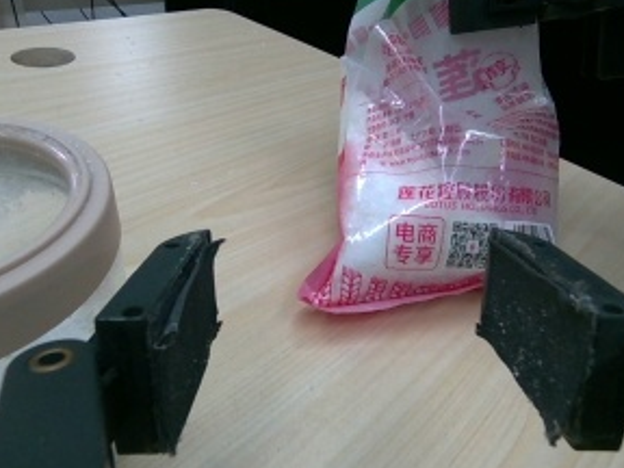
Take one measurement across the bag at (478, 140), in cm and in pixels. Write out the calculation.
True size ≈ 11.3 cm
Endpoints: (339, 140), (557, 140)
Size in pixels = 557 - 339 = 218 px
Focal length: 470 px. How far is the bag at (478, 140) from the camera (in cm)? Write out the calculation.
Distance from the camera = focal length · true size / size in pixels = 470 · 11.3 / 218 = 24.4 cm
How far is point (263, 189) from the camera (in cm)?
29.0
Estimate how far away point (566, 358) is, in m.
0.075
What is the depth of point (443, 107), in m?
0.238
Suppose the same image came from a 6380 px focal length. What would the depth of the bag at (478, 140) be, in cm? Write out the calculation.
Distance from the camera = focal length · true size / size in pixels = 6380 · 11.3 / 218 = 330.7 cm
